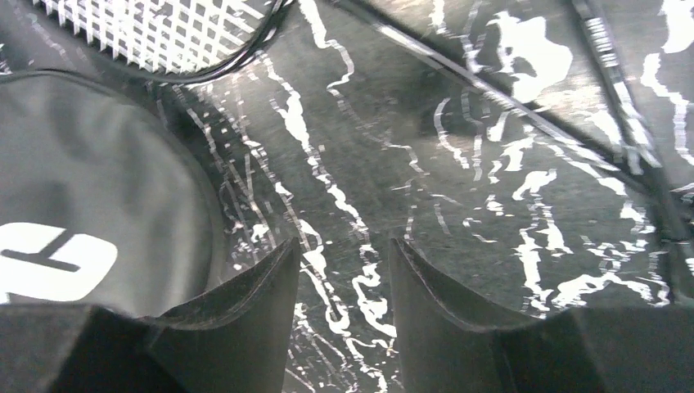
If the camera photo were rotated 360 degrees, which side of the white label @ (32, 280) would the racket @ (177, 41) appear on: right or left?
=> right
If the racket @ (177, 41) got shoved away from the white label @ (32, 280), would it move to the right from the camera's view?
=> yes
